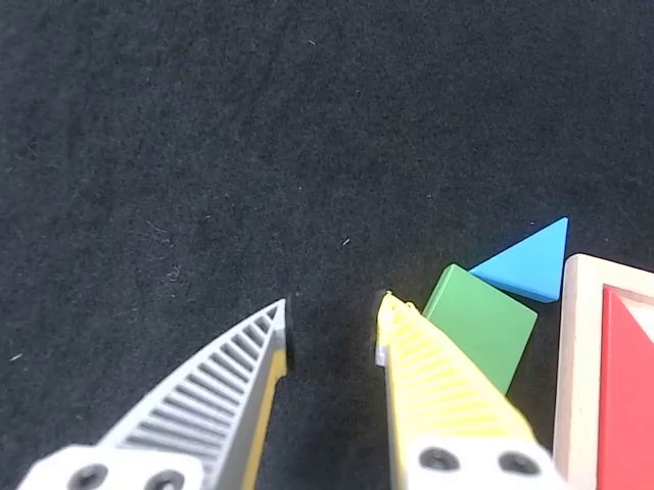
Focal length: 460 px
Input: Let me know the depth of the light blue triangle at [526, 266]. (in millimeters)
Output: ~172 millimeters.
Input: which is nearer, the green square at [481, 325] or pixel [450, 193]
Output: The green square at [481, 325].
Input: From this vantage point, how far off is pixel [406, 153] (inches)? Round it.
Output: ~7 inches.
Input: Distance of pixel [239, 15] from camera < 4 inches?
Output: Nope.
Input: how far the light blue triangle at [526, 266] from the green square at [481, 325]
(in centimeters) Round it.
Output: ~3 centimeters.
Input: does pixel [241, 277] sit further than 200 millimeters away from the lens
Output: Nope.
